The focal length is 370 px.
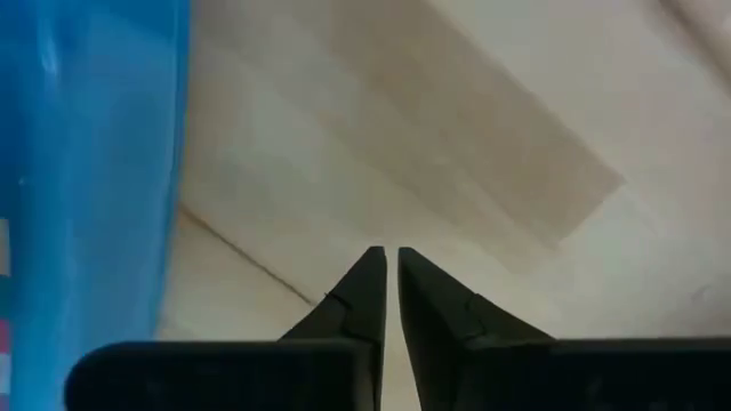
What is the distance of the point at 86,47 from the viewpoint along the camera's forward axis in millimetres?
101

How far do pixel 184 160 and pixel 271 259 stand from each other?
0.138 ft

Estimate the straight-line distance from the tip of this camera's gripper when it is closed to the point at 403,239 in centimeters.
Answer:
1.5

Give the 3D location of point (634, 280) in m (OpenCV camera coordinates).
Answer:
(0.090, 0.024, 0.122)

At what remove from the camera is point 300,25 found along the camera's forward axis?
102 mm

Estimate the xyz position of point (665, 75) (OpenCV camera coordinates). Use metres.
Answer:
(0.083, -0.036, 0.102)

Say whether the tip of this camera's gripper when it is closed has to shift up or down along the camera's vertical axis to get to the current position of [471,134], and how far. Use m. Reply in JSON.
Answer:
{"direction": "up", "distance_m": 0.040}

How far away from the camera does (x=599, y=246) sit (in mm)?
119

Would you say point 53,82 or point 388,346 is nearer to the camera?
point 53,82

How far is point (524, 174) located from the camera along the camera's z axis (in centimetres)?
11.2

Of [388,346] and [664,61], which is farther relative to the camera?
[388,346]

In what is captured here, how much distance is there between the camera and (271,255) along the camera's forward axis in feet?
0.412

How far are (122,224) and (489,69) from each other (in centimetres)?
12.1

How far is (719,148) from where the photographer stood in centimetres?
10.7

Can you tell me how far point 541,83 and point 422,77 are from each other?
0.034 m

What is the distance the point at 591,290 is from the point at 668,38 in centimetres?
7.8

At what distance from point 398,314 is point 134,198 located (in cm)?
9.4

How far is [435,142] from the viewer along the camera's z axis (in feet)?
0.363

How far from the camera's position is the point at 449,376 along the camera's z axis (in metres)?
0.065

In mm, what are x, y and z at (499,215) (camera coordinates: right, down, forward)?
(43, 3, 117)

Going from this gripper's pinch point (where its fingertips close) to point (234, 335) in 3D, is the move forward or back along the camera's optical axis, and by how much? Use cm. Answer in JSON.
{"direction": "forward", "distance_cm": 2.8}

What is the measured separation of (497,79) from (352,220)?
6.0cm

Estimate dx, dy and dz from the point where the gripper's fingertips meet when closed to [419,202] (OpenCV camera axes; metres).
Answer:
(0.007, -0.020, 0.008)

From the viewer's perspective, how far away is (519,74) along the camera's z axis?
104 mm

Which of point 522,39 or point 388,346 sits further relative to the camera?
point 388,346
